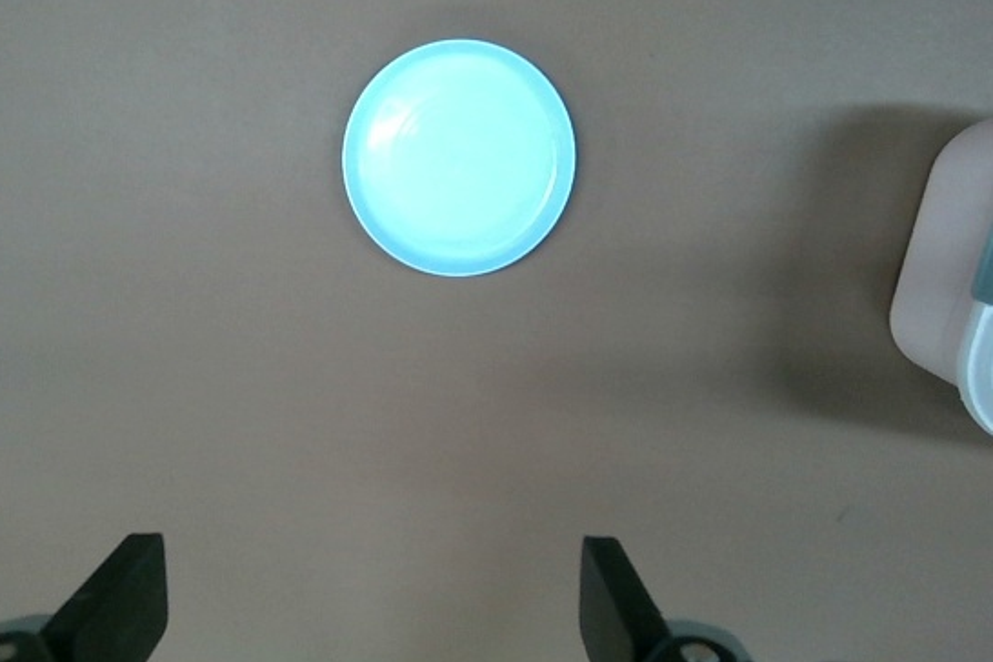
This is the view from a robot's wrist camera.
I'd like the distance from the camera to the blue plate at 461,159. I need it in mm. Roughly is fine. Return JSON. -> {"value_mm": 572}
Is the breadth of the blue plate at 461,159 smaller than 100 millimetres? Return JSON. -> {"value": false}
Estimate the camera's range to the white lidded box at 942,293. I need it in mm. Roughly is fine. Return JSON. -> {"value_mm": 481}
